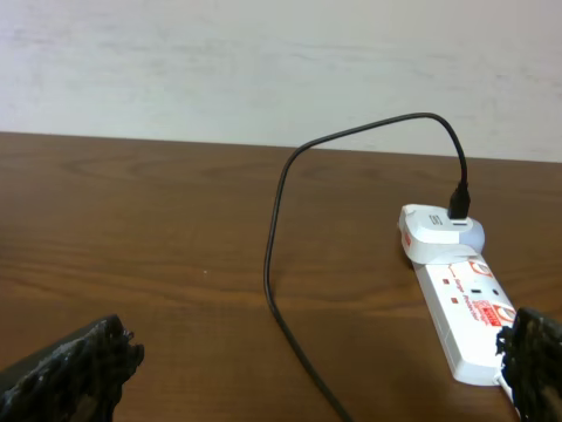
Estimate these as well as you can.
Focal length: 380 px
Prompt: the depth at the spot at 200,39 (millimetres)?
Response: Around 542 millimetres.

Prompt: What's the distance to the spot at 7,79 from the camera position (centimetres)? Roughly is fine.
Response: Close to 59 centimetres.

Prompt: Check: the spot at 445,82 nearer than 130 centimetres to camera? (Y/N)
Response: Y

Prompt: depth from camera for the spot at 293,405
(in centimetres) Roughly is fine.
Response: That's 25 centimetres.

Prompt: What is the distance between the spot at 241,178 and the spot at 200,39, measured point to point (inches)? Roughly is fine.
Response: Straight line: 8 inches.

